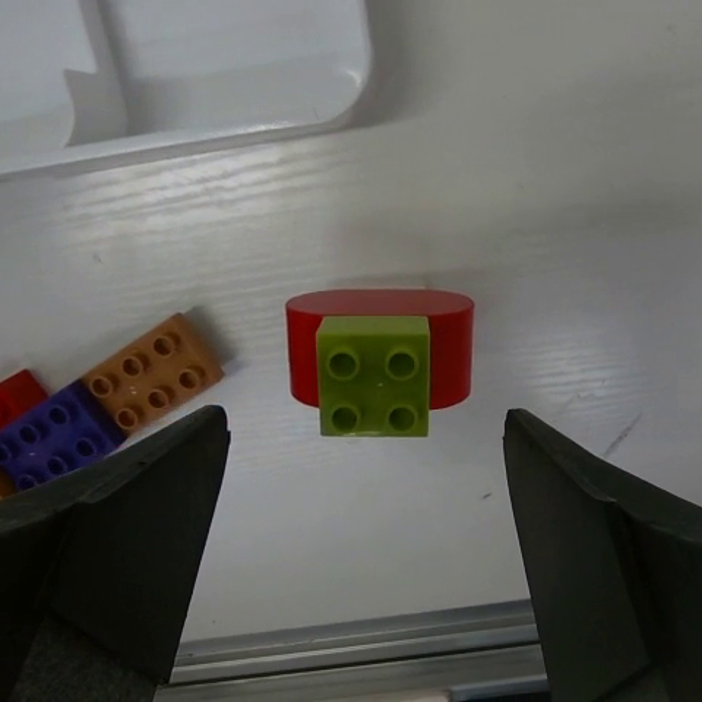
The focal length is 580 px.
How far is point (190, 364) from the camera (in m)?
0.23
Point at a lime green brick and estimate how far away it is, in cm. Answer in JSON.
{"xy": [370, 357], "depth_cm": 16.0}
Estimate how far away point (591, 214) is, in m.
0.22
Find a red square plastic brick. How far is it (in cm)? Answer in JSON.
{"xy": [8, 401], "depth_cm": 23.3}
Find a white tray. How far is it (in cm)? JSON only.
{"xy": [104, 84], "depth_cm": 19.9}
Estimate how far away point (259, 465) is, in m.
0.26
